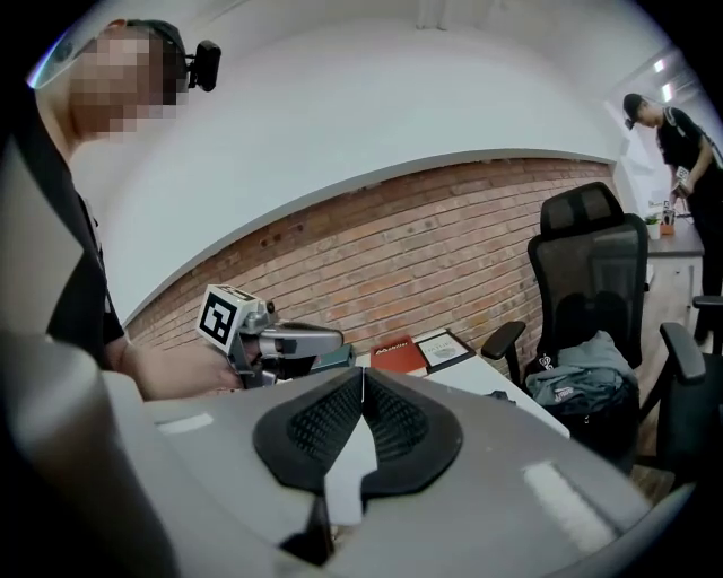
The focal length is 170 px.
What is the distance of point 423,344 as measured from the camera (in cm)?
60.1

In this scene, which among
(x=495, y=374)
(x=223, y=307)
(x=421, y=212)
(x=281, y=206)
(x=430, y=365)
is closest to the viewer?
(x=223, y=307)

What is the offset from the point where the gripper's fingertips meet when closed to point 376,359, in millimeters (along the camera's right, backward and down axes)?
(49, -467, 213)

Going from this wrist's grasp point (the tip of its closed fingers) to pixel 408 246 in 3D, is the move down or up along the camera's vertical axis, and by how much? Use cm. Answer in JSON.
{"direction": "up", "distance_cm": 21.4}

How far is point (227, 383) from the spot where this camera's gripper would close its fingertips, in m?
0.208

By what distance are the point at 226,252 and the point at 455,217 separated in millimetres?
1130

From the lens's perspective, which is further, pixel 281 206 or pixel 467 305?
pixel 467 305

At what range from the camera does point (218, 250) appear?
0.670 metres

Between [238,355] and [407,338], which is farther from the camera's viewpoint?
[407,338]

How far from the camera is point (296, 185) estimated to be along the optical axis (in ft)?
1.843

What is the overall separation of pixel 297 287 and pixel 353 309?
265mm

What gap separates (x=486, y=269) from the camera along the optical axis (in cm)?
68.0

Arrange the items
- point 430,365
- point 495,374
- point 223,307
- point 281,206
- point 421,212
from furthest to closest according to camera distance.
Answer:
point 421,212, point 281,206, point 430,365, point 495,374, point 223,307

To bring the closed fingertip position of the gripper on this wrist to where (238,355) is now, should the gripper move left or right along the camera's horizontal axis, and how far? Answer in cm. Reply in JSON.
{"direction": "left", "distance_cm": 14.3}

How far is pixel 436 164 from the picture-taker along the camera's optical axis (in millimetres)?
592

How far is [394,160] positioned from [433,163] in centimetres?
17.9

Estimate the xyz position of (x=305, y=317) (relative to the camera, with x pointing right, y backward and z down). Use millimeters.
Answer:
(-265, -729, 147)

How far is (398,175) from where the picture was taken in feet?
2.053

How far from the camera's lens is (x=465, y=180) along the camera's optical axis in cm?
65.7

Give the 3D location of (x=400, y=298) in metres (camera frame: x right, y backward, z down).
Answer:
(0.150, -0.705, 0.058)

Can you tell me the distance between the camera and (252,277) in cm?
73.2

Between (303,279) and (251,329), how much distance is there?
566 mm

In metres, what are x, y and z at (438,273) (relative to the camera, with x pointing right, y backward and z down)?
(0.316, -0.691, -0.048)

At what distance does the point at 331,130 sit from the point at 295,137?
0.511 feet

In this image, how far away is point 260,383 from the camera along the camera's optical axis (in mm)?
192

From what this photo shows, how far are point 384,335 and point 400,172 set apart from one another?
0.687m

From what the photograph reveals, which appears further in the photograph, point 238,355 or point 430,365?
point 430,365
